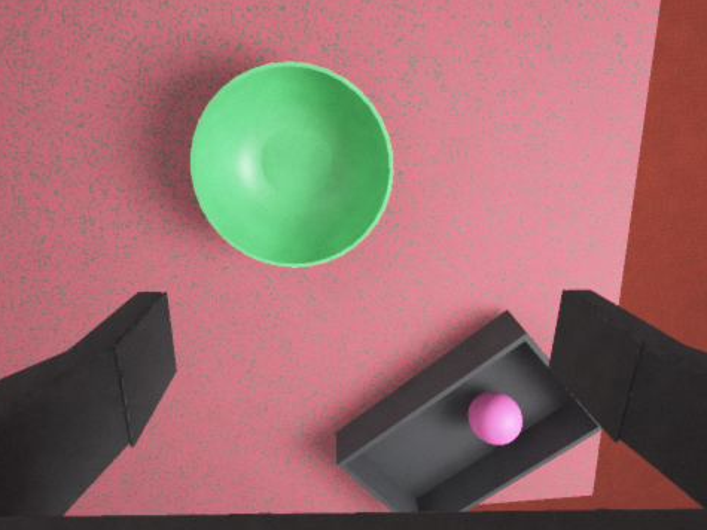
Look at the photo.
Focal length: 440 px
- I'd like the distance from the camera to the bin at (442, 435). A rough figure will do.
- I'd estimate 22 inches.
- What's the distance to the ball at (494, 417) from the camera position? A rough figure will do.
- I'd estimate 19 inches.
- What's the camera depth reading for the bowl at (292, 164)? A rough figure will do.
- The depth is 17 inches.
- Does the spot at (487, 435) appear closer to the camera than the spot at (343, 152) in this picture?
- no
- Work out how far the spot at (222, 352) is from the camera's viewpoint. A rough figure will do.
- It's about 20 inches away.
- Where along the depth axis is the spot at (49, 3), counting from the camera? A rough figure will do.
- 14 inches, roughly.
- Distance from camera to the spot at (447, 341) minus distance to the spot at (285, 213): what is it? A rough figure will do.
- By about 3 inches.
